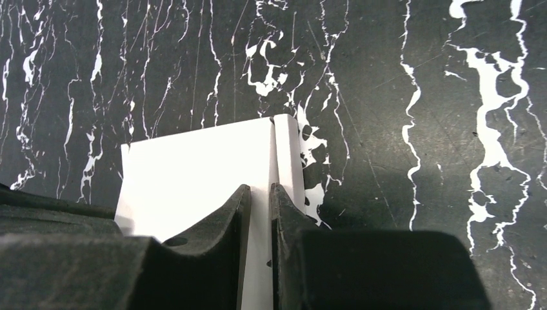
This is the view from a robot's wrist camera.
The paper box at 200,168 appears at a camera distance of 17.0 cm.
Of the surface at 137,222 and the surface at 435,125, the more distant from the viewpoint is the surface at 137,222.
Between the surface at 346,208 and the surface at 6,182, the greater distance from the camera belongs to the surface at 6,182.
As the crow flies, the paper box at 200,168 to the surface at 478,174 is 15.2 cm.
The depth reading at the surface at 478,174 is 14.1 cm.
